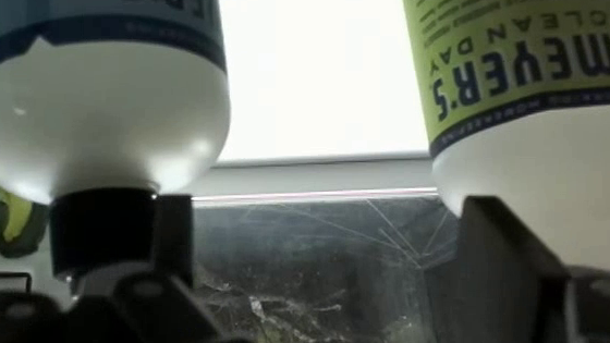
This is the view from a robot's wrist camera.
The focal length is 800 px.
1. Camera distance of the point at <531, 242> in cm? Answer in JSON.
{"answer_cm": 14.9}
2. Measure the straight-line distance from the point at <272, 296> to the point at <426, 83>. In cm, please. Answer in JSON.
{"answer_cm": 41.8}
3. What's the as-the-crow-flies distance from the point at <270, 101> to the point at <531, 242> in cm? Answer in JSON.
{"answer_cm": 36.4}
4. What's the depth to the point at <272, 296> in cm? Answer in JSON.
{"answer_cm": 64.7}
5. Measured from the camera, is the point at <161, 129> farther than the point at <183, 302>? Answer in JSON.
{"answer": true}
